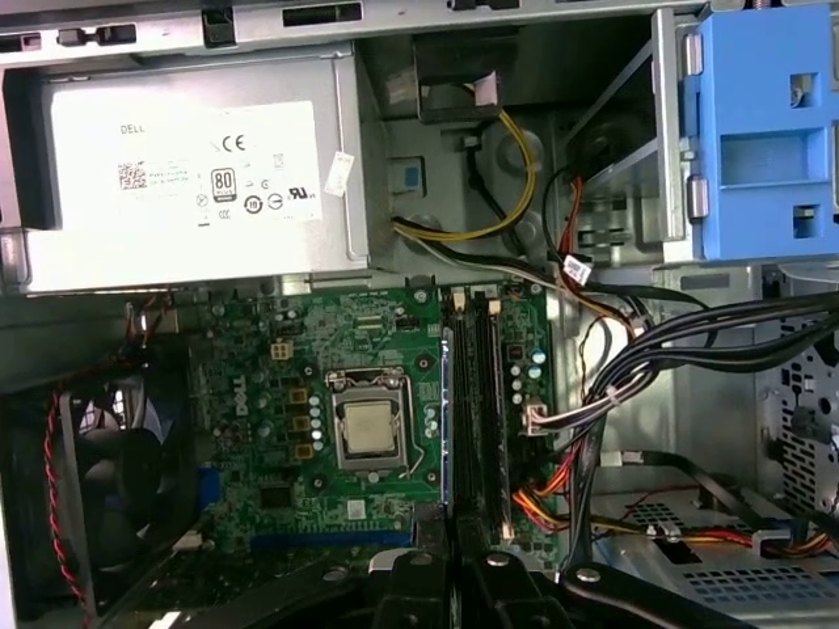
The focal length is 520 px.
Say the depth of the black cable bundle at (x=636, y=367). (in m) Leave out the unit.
0.266

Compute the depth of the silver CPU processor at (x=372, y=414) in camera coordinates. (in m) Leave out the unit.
0.331

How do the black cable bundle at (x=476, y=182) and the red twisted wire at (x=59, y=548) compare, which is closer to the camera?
red twisted wire

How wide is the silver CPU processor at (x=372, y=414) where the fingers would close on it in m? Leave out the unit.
0.049

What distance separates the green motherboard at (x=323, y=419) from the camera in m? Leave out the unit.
0.336

